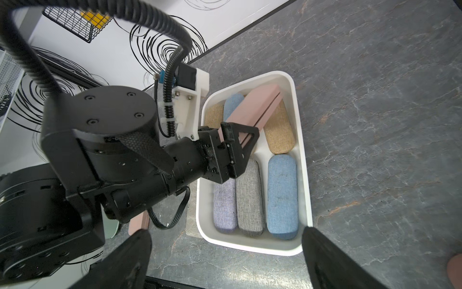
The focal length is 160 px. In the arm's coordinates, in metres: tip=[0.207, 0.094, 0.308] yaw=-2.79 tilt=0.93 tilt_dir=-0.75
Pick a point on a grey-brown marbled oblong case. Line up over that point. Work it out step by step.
Grey-brown marbled oblong case: at (251, 218)
Where the gripper would land: (299, 214)
Offset right in the image ≈ -0.096 m
Offset up in the image ≈ -0.009 m
Image right, in the arm's axes = (cos(yaw), sin(yaw)) = (cos(-2.79), sin(-2.79)) = (-0.939, -0.344)
Image up, in the arm's axes = (-sin(yaw), cos(yaw)) = (0.344, -0.939)
Move = offset right × image right + offset up × image up = -0.096 × (-0.939, -0.344) + (-0.009) × (0.344, -0.939) = (0.087, 0.041) m
Goal = tip + move = (0.207, 0.094) + (0.087, 0.041) = (0.294, 0.135) m
Length of the move = √(0.087² + 0.041²) = 0.096 m
Lined up to begin with (within 0.02 m)? 0.096 ≥ 0.02, so no
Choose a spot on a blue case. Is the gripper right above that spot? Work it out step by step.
Blue case: at (283, 191)
Where the gripper would land: (299, 214)
Offset right in the image ≈ -0.024 m
Offset up in the image ≈ 0.042 m
Image right, in the arm's axes = (cos(yaw), sin(yaw)) = (cos(-2.79), sin(-2.79)) = (-0.939, -0.344)
Image up, in the arm's axes = (-sin(yaw), cos(yaw)) = (0.344, -0.939)
Move = offset right × image right + offset up × image up = -0.024 × (-0.939, -0.344) + 0.042 × (0.344, -0.939) = (0.037, -0.031) m
Goal = tip + move = (0.207, 0.094) + (0.037, -0.031) = (0.244, 0.063) m
Length of the move = √(0.037² + (-0.031)²) = 0.048 m
Lined up (within 0.02 m)? 0.048 ≥ 0.02, so no
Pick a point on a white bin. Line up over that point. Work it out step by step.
White bin: at (267, 244)
Where the gripper would land: (299, 214)
Offset right in the image ≈ -0.061 m
Offset up in the image ≈ -0.050 m
Image right, in the arm's axes = (cos(yaw), sin(yaw)) = (cos(-2.79), sin(-2.79)) = (-0.939, -0.344)
Image up, in the arm's axes = (-sin(yaw), cos(yaw)) = (0.344, -0.939)
Move = offset right × image right + offset up × image up = -0.061 × (-0.939, -0.344) + (-0.050) × (0.344, -0.939) = (0.040, 0.068) m
Goal = tip + move = (0.207, 0.094) + (0.040, 0.068) = (0.247, 0.162) m
Length of the move = √(0.040² + 0.068²) = 0.079 m
Lined up to begin with (within 0.02 m)? 0.079 ≥ 0.02, so no
